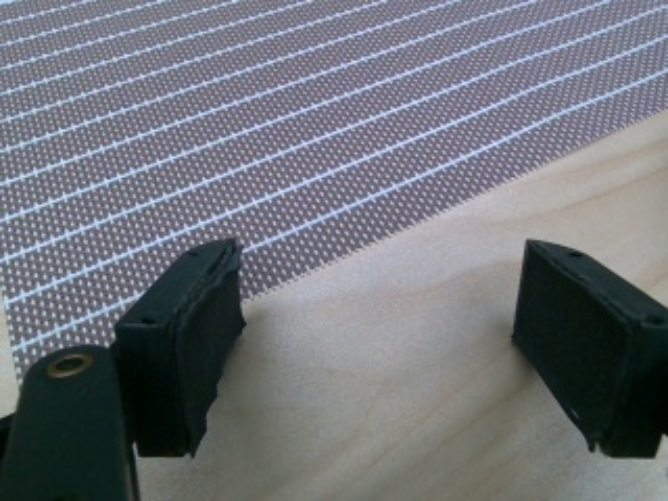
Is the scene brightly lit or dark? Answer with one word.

Bright

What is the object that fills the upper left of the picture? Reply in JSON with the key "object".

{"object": "woven placemat"}

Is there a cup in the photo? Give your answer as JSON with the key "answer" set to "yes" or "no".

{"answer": "no"}

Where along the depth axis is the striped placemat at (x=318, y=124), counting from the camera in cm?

around 13.9 cm

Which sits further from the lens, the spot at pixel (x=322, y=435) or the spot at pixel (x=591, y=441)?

the spot at pixel (x=322, y=435)

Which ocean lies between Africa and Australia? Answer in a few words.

The Indian Ocean

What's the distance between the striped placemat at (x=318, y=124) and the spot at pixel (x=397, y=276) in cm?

around 5.6 cm

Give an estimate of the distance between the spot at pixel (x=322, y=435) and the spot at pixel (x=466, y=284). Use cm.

around 5.0 cm

